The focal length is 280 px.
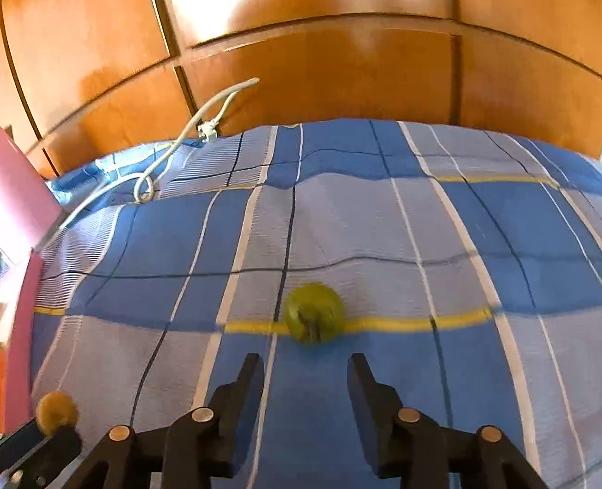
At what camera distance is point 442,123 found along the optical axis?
366mm

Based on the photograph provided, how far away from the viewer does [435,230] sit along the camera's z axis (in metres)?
0.20

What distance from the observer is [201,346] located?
0.16m

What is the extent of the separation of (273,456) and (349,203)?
193mm

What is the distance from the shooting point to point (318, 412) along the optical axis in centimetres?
11.7

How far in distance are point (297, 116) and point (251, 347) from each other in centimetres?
34.1

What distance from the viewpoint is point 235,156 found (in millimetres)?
339

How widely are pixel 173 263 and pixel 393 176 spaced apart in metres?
0.21

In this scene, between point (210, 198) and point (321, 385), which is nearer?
point (321, 385)

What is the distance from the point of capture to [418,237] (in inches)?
7.59

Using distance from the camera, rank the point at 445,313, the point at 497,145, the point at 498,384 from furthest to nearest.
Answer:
the point at 497,145, the point at 445,313, the point at 498,384

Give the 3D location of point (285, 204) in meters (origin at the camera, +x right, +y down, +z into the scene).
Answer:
(-0.013, -0.035, 0.248)

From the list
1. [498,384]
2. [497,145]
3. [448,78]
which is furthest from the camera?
[448,78]

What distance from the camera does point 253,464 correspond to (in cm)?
10.0

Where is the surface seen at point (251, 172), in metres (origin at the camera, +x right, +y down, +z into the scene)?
(-0.055, -0.080, 0.305)

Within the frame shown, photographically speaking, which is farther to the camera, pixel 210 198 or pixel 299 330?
pixel 210 198

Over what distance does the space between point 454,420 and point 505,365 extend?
4.3cm

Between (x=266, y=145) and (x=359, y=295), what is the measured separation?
0.820ft

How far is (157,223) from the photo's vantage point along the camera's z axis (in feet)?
0.86

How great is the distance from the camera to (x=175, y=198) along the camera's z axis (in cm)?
28.7

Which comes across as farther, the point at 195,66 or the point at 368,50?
the point at 195,66

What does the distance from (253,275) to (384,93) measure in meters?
0.32

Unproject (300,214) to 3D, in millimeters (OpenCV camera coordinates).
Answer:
(0, -25, 233)
